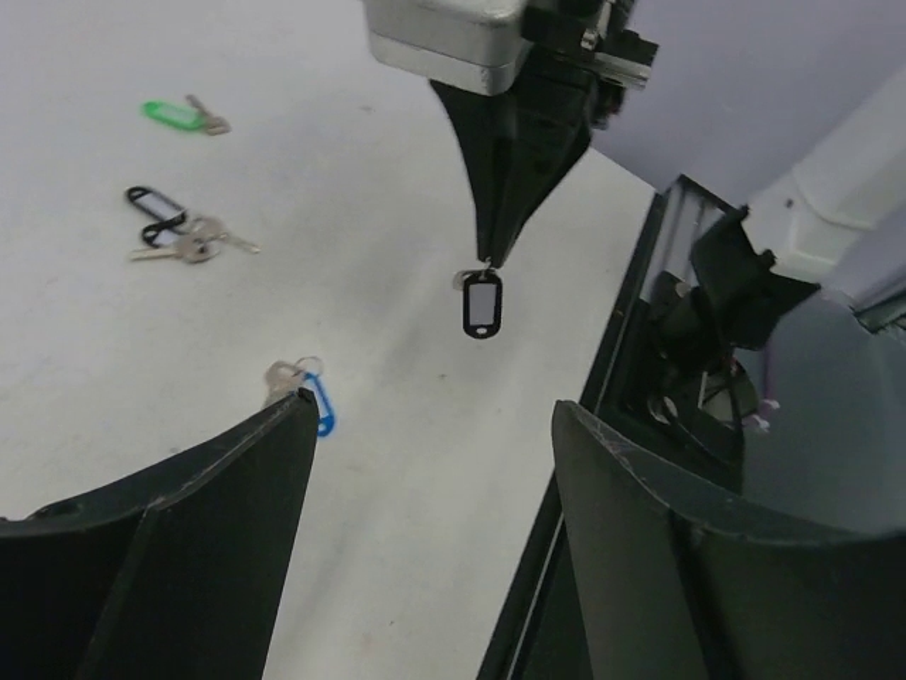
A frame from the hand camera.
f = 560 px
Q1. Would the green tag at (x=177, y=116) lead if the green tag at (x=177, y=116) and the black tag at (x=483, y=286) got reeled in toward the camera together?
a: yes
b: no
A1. b

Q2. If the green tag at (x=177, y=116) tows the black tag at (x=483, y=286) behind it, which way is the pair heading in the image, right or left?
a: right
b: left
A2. b

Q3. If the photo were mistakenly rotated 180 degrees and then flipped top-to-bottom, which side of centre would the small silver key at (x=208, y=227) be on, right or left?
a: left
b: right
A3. b

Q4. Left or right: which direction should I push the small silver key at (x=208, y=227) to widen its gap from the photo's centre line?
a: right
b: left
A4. b

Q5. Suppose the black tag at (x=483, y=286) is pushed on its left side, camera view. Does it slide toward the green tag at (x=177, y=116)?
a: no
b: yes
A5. a

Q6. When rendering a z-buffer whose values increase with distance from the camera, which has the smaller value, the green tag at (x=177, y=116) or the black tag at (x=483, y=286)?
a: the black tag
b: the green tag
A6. a

